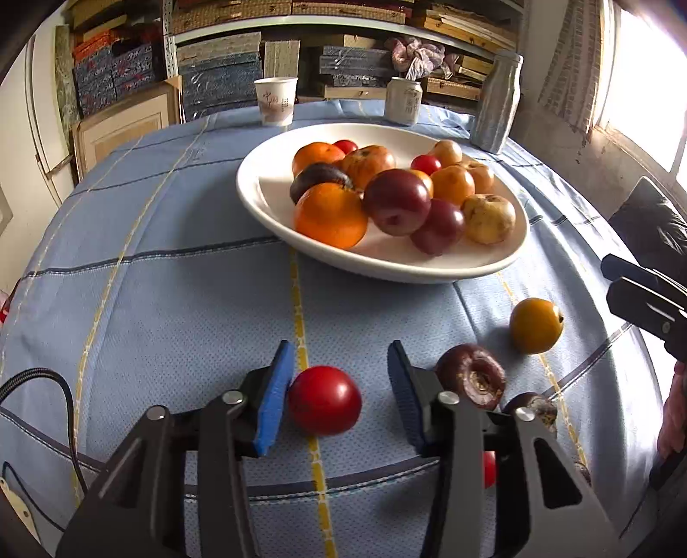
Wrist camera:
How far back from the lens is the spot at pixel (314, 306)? Looks like 6.1 inches.
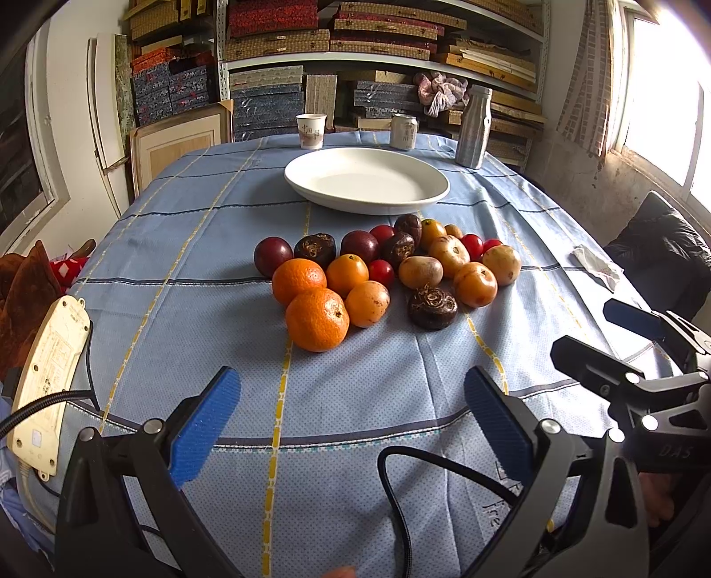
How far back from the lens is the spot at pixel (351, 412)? Looks like 6.4 inches.
